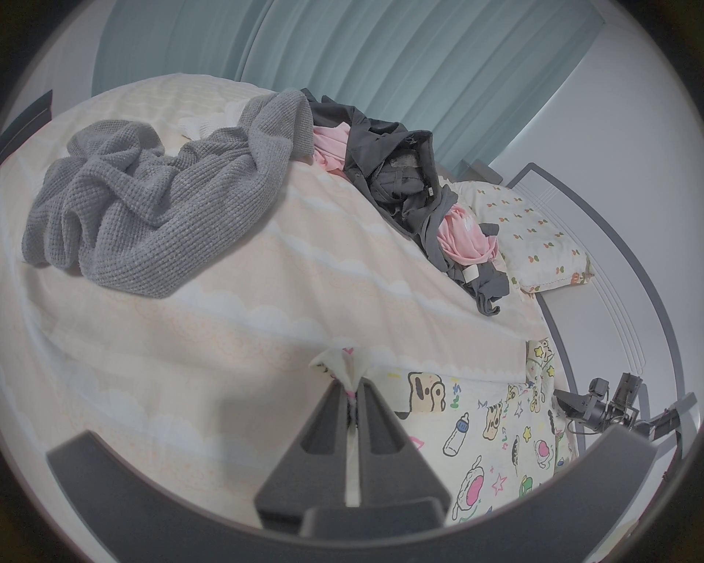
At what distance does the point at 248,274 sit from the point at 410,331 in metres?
0.138

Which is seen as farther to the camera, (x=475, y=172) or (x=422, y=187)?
(x=475, y=172)

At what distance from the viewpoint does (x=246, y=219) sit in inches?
4.61

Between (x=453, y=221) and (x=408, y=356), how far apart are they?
18.7 centimetres

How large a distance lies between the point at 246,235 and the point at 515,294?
61.1cm

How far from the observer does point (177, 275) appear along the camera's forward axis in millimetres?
86

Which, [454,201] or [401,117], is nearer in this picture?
[454,201]

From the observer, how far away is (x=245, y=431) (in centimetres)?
7.0

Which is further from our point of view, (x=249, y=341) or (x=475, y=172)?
(x=475, y=172)

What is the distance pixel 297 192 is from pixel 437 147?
1.338 m

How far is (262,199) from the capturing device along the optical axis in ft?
0.415

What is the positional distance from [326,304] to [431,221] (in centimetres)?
18.3

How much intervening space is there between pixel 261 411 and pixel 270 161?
0.175 metres

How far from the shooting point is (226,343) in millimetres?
89

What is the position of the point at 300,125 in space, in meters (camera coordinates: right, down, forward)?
(-0.066, -0.203, 0.200)

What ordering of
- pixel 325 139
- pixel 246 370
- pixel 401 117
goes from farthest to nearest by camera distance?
pixel 401 117, pixel 325 139, pixel 246 370

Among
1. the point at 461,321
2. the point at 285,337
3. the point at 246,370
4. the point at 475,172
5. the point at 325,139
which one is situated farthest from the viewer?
the point at 475,172

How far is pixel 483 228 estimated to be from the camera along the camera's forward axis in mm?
261

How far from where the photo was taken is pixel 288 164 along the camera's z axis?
22.7 cm

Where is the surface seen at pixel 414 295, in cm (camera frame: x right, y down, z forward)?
(6.7, 1.5, 19.4)

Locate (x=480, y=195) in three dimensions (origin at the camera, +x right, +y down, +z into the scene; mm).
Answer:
(573, -379, 699)

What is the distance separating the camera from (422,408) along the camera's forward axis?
108 millimetres

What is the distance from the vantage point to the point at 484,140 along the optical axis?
37.15 inches
